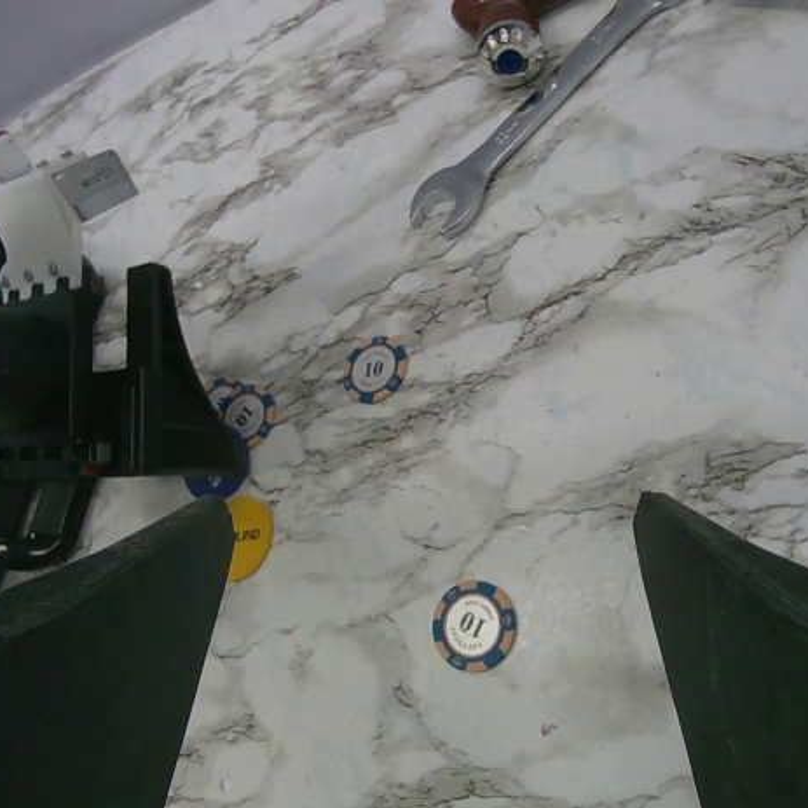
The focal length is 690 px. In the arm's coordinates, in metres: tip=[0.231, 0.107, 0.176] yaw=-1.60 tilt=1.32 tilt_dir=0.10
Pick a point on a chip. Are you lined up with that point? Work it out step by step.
Chip: pixel (477, 615)
Where the gripper would land if it went straight down: (617, 612)
Offset right in the picture ~ -0.064 m
Offset up in the picture ~ 0.004 m
Picture right, in the arm's axes = (cos(yaw), sin(yaw)) = (cos(-1.60), sin(-1.60)) = (-0.029, -1.000)
Picture up, in the arm's axes = (-sin(yaw), cos(yaw)) = (1.000, -0.029)
Move = offset right * picture right + offset up * picture up = -0.064 * (-0.029, -1.000) + 0.004 * (1.000, -0.029) = (0.006, 0.064) m
Goal = tip + move = (0.231, 0.107) + (0.006, 0.064) = (0.237, 0.171) m
Distance to move = sqrt(0.006**2 + 0.064**2) = 0.064 m
Lined up (within 0.02 m)? 0.064 >= 0.02, so no
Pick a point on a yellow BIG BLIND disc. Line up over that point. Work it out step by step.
Yellow BIG BLIND disc: pixel (252, 519)
Where the gripper would land if it went straight down: (617, 612)
Offset right in the picture ~ -0.199 m
Offset up in the picture ~ 0.065 m
Picture right, in the arm's axes = (cos(yaw), sin(yaw)) = (cos(-1.60), sin(-1.60)) = (-0.029, -1.000)
Picture up, in the arm's axes = (-sin(yaw), cos(yaw)) = (1.000, -0.029)
Move = offset right * picture right + offset up * picture up = -0.199 * (-0.029, -1.000) + 0.065 * (1.000, -0.029) = (0.071, 0.197) m
Goal = tip + move = (0.231, 0.107) + (0.071, 0.197) = (0.302, 0.304) m
Distance to move = sqrt(0.071**2 + 0.197**2) = 0.209 m
Lined up already (within 0.02 m)? 0.209 >= 0.02, so no
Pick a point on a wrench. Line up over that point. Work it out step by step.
Wrench: pixel (461, 184)
Where the gripper would land if it went straight down: (617, 612)
Offset right in the picture ~ -0.062 m
Offset up in the picture ~ 0.244 m
Picture right, in the arm's axes = (cos(yaw), sin(yaw)) = (cos(-1.60), sin(-1.60)) = (-0.029, -1.000)
Picture up, in the arm's axes = (-sin(yaw), cos(yaw)) = (1.000, -0.029)
Move = offset right * picture right + offset up * picture up = -0.062 * (-0.029, -1.000) + 0.244 * (1.000, -0.029) = (0.246, 0.055) m
Goal = tip + move = (0.231, 0.107) + (0.246, 0.055) = (0.477, 0.162) m
Distance to move = sqrt(0.246**2 + 0.055**2) = 0.252 m
Lined up already (within 0.02 m)? 0.252 >= 0.02, so no
